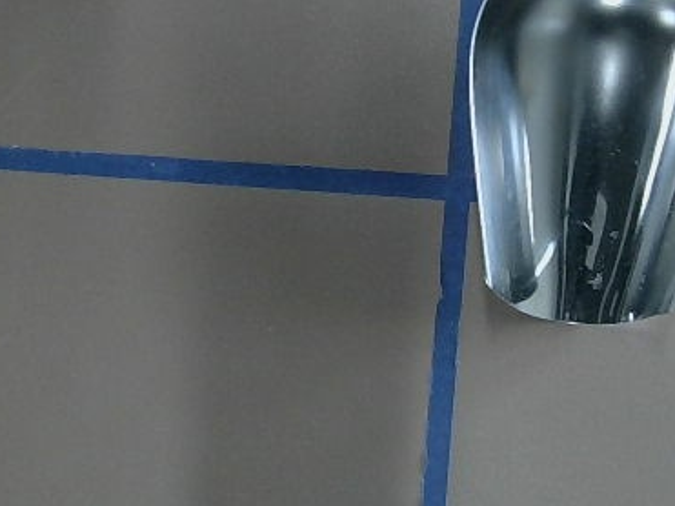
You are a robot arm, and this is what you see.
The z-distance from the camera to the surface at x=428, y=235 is 33.5 cm.
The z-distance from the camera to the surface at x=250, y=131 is 34.8 cm.
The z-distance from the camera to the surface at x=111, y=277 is 36.1 cm.
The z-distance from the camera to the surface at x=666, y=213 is 29.0 cm.
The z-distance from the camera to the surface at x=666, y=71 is 28.2 cm.
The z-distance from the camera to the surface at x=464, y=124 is 33.1 cm.
